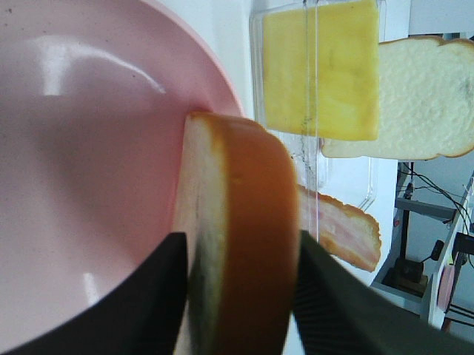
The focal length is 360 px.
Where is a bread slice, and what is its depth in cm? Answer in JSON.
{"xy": [426, 72], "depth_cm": 29.3}
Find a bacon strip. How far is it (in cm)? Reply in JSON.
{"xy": [349, 232], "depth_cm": 24.6}
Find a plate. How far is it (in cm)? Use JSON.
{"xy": [102, 78], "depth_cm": 16.4}
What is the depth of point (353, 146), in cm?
34.1
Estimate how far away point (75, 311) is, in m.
0.17
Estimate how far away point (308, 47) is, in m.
0.23
